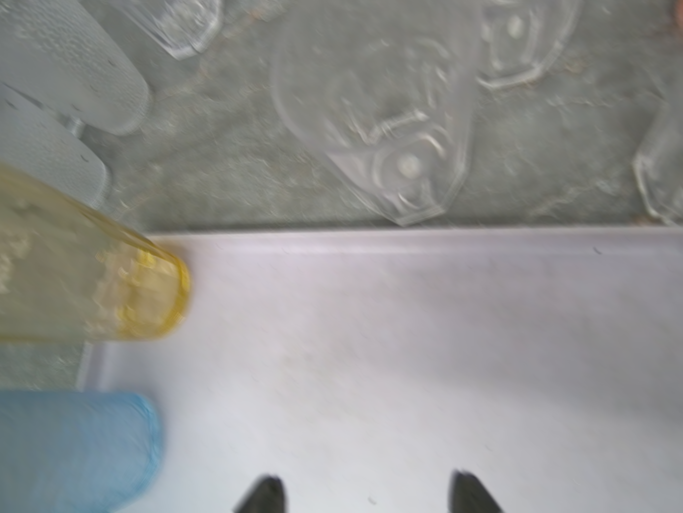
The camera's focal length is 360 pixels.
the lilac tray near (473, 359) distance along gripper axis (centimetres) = 9
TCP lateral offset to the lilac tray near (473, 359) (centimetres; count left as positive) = -6
